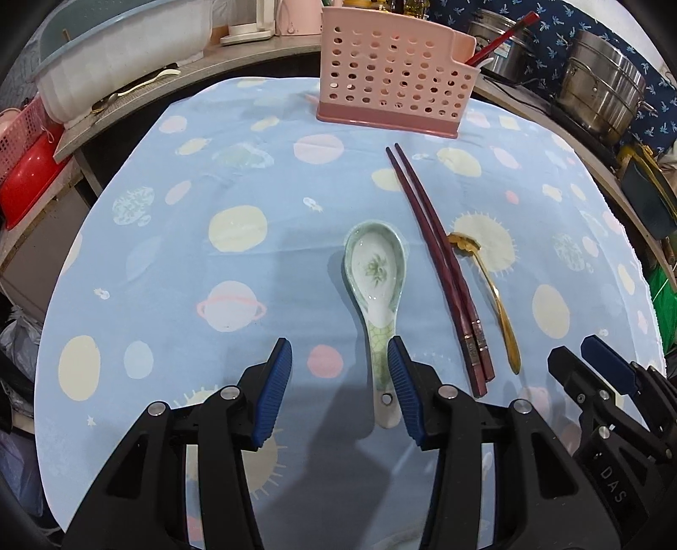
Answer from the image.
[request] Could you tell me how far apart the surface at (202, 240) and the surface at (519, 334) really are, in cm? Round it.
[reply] 24 cm
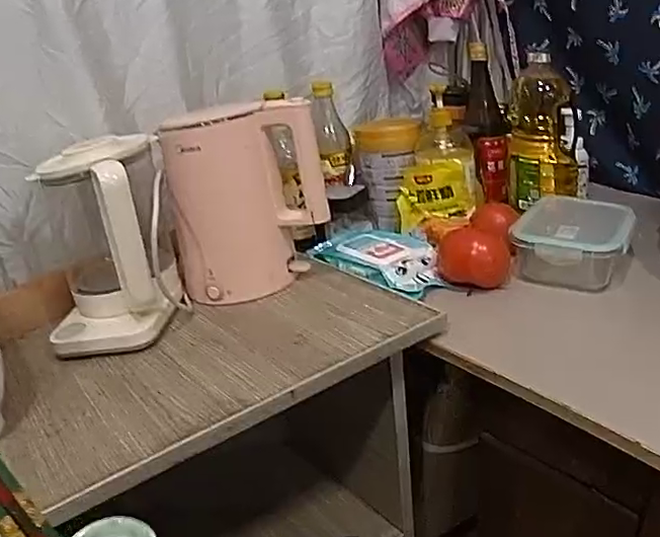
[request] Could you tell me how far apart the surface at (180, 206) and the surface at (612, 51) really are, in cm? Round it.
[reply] 80 cm
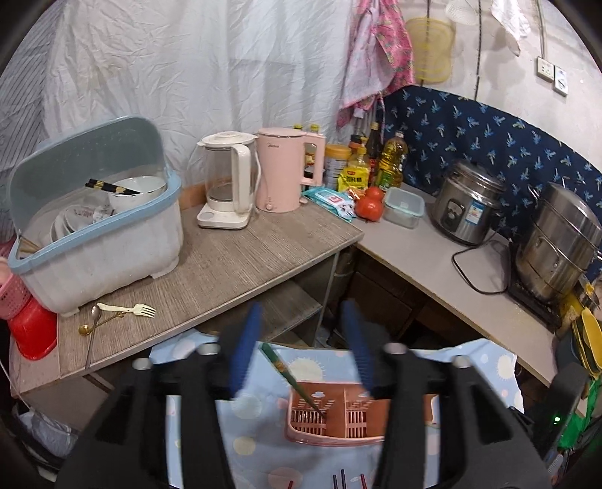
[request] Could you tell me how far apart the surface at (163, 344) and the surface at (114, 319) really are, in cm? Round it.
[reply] 11 cm
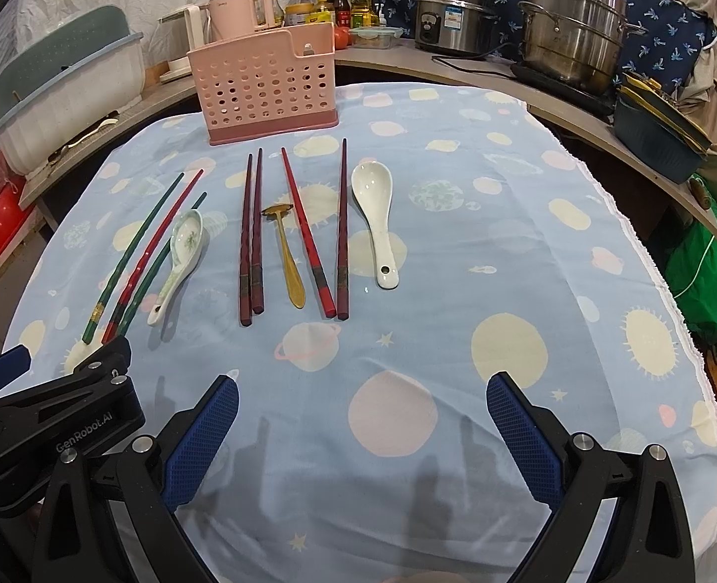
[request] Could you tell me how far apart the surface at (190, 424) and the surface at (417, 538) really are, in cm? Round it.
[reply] 12 cm
